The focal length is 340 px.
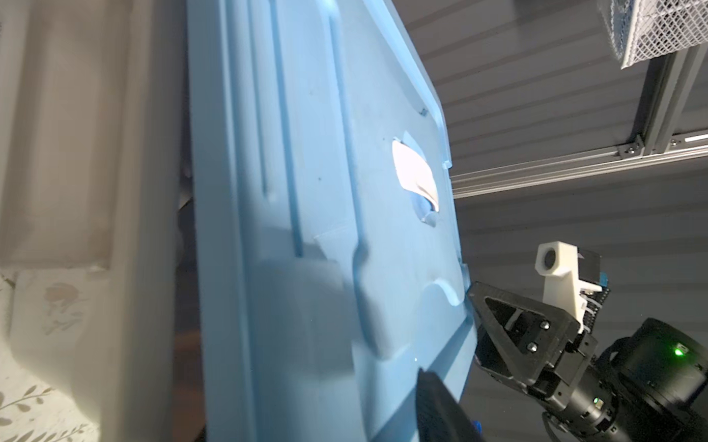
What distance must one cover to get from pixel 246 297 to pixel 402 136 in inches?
6.93

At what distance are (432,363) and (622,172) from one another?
0.69m

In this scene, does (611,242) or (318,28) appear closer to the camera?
(318,28)

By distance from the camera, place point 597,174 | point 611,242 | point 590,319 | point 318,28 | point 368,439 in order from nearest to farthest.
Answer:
point 368,439 → point 318,28 → point 590,319 → point 611,242 → point 597,174

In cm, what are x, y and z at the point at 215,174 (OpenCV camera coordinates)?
(-2.9, -0.9, 6.9)

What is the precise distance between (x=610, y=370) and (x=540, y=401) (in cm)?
6.4

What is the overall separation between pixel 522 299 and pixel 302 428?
11.97 inches

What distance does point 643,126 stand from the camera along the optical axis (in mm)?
616

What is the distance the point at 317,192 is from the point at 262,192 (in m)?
0.03

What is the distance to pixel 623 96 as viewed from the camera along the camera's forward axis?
0.55 metres

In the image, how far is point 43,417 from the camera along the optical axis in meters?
0.19

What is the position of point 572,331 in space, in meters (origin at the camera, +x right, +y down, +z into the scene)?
(0.181, 0.085, 0.302)

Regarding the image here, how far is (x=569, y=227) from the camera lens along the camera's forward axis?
690 mm

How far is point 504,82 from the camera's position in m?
0.54

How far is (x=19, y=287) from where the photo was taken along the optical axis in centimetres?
18.4

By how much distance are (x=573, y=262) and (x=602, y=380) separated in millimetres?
96

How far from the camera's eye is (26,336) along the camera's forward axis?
17.6 cm

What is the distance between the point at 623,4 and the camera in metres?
0.30

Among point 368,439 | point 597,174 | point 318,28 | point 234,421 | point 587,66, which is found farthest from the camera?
point 597,174

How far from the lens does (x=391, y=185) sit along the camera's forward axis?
0.18m

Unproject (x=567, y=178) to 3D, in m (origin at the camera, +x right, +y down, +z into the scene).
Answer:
(0.430, -0.083, 0.716)

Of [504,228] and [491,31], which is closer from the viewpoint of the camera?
[491,31]

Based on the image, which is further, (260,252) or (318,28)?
(318,28)
